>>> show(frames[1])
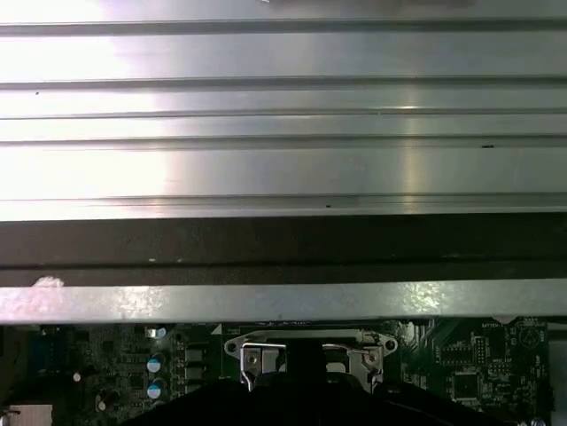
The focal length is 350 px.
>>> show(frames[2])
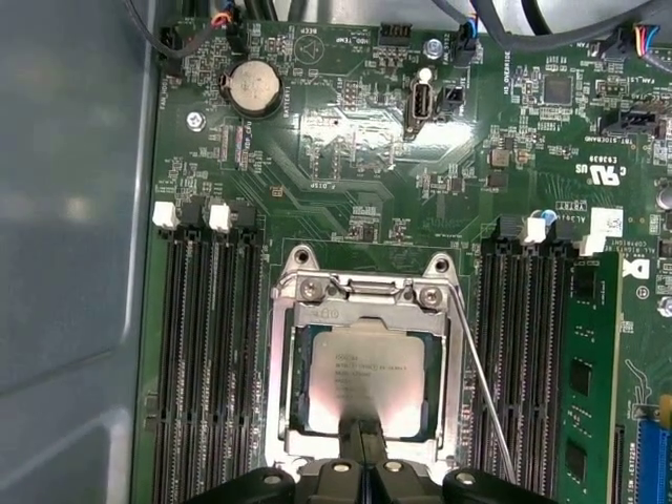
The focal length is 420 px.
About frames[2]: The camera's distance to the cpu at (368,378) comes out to 158 mm.
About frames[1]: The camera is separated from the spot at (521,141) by 239 mm.
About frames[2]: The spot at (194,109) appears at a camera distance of 169 mm.
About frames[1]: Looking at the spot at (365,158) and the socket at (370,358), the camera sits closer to the socket at (370,358).
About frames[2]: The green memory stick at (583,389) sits 147 mm from the camera.
